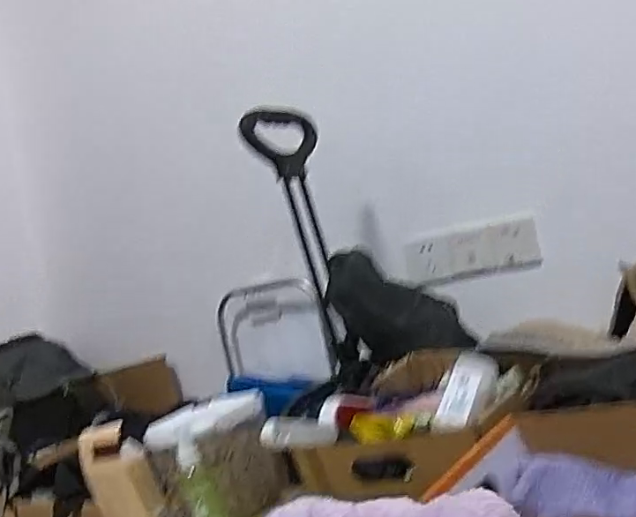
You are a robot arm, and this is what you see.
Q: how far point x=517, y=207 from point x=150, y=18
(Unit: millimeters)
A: 1013
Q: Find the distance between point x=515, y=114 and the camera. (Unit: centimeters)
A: 109.3
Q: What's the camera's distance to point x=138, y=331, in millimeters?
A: 1667
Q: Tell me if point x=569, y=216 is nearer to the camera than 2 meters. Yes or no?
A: yes
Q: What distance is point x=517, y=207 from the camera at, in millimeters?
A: 1109
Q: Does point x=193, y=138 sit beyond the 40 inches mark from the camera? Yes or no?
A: yes
